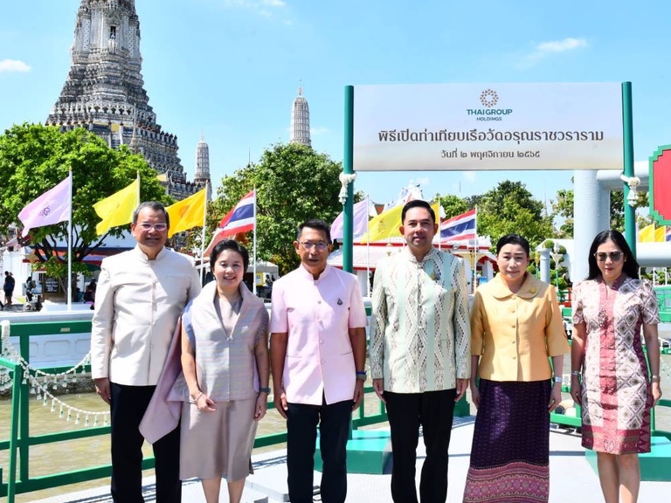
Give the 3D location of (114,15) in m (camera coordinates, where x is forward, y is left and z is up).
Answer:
(64.18, 20.69, 22.28)

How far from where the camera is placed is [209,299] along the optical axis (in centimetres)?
352

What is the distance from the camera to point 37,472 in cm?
822

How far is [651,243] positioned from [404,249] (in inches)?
145

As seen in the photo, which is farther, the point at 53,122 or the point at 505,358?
the point at 53,122

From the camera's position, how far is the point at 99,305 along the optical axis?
3643mm

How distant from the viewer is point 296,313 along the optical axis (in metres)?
3.50

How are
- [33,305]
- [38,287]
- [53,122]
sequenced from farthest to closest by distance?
1. [53,122]
2. [38,287]
3. [33,305]

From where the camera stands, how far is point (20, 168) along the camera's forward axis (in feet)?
87.1

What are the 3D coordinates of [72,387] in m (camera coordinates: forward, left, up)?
(14.05, 5.25, -2.72)

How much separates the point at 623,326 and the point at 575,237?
2.82 metres

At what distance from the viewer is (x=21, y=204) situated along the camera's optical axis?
26.4m

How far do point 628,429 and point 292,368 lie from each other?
1702 mm

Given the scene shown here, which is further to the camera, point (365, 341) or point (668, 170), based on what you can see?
point (668, 170)

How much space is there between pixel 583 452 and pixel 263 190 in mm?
28927

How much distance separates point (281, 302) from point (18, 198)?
84.4ft

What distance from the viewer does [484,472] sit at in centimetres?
348

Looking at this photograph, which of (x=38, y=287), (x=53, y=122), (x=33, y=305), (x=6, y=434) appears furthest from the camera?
(x=53, y=122)

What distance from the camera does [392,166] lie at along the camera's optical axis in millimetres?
5163

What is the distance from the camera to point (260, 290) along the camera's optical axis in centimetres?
3248

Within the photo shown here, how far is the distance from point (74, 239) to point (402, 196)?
12.7 m

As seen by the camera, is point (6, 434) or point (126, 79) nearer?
point (6, 434)

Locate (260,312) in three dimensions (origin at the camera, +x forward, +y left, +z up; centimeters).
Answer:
(359, 39, -32)
